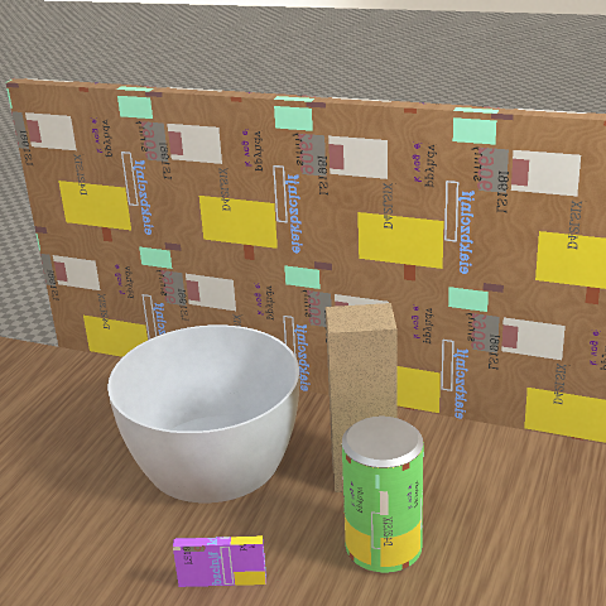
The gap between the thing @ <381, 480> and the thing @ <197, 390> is 0.084 m.
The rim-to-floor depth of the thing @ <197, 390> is 0.097 m.
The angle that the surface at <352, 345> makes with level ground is 90°.
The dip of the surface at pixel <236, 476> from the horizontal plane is 73°.
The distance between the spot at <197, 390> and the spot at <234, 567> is 0.254 m.
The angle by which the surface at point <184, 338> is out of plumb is 3°.
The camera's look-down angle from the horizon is 30°.
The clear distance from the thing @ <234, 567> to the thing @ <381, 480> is 0.073 m.
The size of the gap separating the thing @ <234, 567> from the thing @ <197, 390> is 0.078 m.
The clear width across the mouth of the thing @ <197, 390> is 0.177 m.
